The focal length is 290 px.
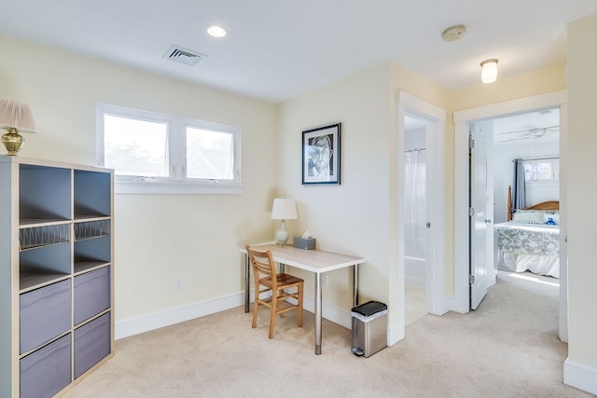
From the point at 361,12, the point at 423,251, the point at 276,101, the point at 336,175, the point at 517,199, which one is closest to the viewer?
the point at 361,12

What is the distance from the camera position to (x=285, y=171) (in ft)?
11.6

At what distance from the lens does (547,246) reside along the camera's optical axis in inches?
171

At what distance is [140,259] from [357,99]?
2.45 meters

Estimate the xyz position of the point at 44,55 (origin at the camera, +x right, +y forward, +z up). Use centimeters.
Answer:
(-191, 222, 108)

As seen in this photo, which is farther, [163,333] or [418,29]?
[163,333]

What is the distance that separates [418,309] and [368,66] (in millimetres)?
2551

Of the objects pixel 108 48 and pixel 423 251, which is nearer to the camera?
pixel 108 48

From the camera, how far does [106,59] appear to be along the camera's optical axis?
2.42 metres

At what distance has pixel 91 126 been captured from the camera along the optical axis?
241 cm

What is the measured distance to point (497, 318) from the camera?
298 centimetres

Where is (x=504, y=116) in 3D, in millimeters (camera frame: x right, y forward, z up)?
(1989, 2848, 794)

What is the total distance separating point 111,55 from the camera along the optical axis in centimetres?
236

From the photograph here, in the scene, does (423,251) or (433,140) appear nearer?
(433,140)

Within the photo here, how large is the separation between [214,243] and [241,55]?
1.85 meters

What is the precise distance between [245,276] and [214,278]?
332 millimetres

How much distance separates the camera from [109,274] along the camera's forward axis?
2.24m

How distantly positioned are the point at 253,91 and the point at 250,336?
2.45m

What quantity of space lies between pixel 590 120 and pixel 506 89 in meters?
1.12

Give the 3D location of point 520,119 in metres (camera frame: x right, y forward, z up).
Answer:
(3.31, 4.38, 1.18)

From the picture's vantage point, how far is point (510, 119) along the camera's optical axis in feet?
14.5

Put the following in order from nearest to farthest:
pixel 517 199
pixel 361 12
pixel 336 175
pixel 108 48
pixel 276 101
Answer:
pixel 361 12
pixel 108 48
pixel 336 175
pixel 276 101
pixel 517 199

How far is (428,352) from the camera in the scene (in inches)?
91.4
